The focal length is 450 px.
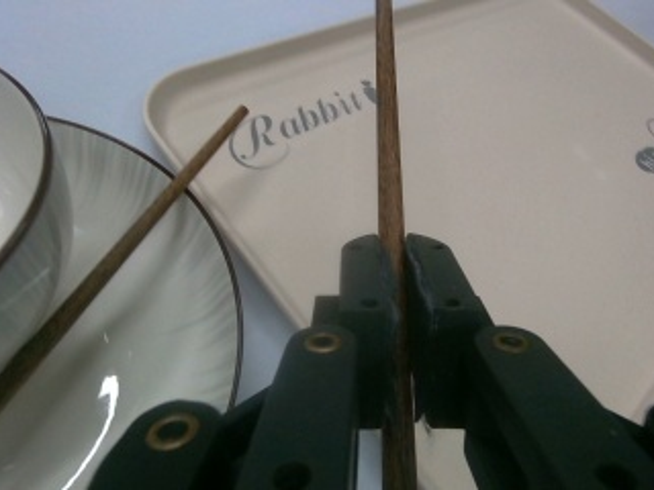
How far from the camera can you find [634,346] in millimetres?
202

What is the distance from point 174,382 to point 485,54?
0.287 meters

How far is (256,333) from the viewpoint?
0.174 m

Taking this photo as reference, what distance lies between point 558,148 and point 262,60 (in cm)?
18.5

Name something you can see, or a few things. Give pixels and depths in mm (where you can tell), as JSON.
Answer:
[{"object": "beige tray", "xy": [552, 205], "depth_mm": 240}, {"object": "brown chopstick", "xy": [387, 154]}]

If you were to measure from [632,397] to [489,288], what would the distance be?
77mm

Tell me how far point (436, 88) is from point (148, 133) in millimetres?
170

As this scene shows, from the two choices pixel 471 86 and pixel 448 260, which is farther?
pixel 471 86

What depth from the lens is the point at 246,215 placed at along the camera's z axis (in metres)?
0.200

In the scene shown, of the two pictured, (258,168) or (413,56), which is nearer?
(258,168)

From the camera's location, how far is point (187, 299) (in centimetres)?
16.0

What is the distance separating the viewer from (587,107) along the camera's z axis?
0.972 feet

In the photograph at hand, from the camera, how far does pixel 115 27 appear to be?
0.249m

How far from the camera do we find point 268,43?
0.817ft

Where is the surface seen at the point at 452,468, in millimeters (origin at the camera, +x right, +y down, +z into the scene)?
(46, 82, 160)

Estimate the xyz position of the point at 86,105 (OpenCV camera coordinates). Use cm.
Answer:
(-11.4, -6.7, 21.7)

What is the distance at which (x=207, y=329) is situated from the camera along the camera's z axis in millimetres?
151

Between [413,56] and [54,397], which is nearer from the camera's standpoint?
[54,397]
